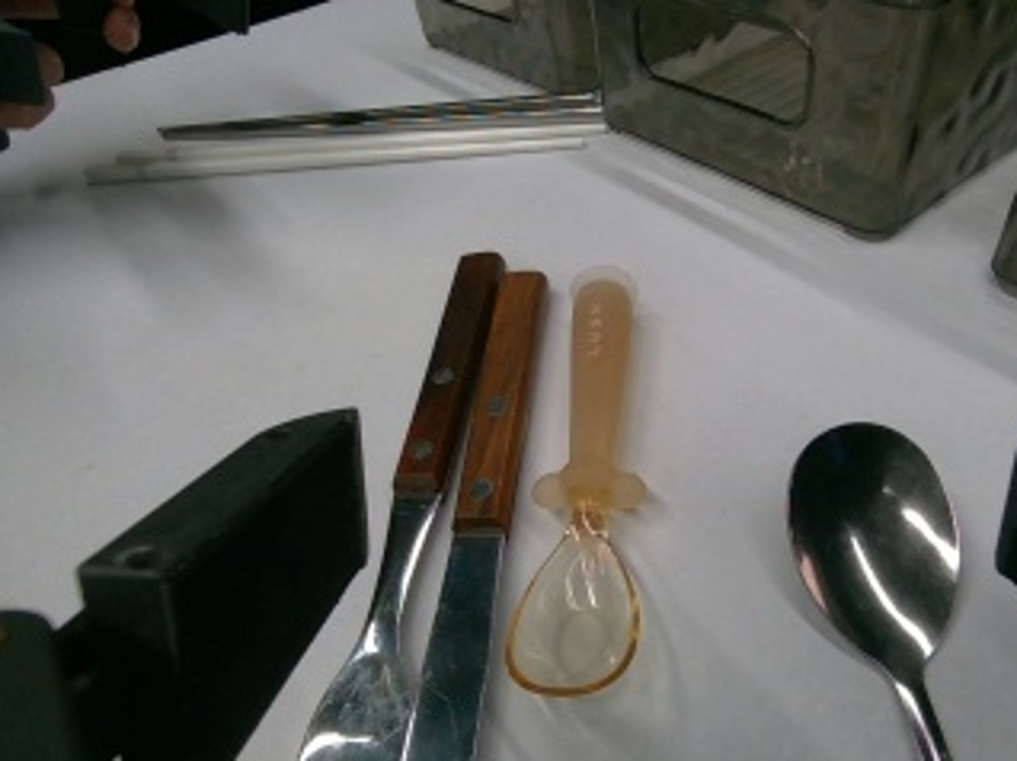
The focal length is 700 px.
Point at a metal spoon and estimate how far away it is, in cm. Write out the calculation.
Location: (871, 516)
Edges: (813, 594), (951, 594)
Apparent size = 951 − 813 = 138 px
Physical size ≈ 2.7 cm
Distance from the camera = focal length × physical size ÷ apparent size = 700 × 2.7 ÷ 138 = 13.7 cm
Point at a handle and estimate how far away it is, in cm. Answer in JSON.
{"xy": [500, 420], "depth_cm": 18.3}
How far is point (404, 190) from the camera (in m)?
0.30
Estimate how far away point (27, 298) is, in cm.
27.7
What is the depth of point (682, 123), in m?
0.27
